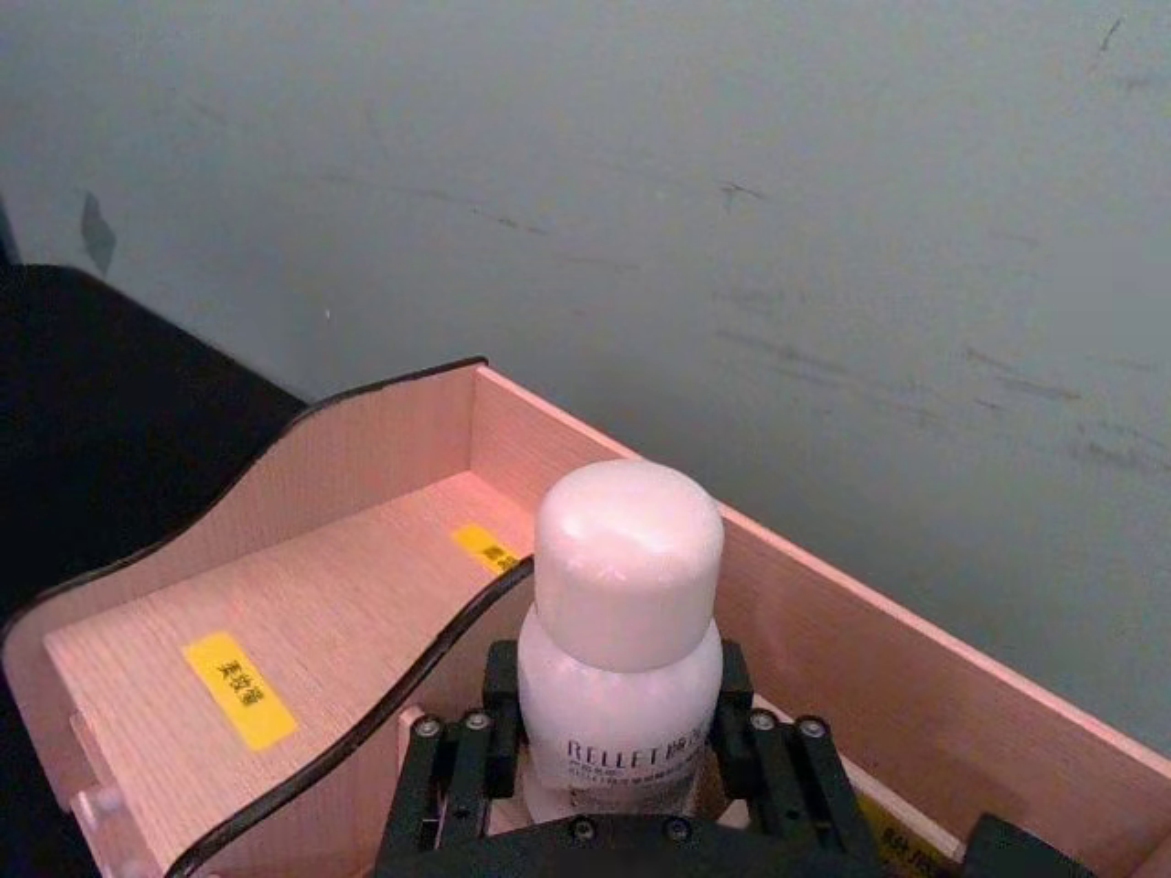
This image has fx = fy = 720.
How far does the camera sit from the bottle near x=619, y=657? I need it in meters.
The bottle near x=619, y=657 sits about 0.126 m away.
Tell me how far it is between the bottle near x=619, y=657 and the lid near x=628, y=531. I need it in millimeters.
It's about 23 mm.
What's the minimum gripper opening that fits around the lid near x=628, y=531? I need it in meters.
About 0.032 m, judging by the image.
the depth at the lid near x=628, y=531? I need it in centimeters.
The camera is 12.1 cm from the lid near x=628, y=531.
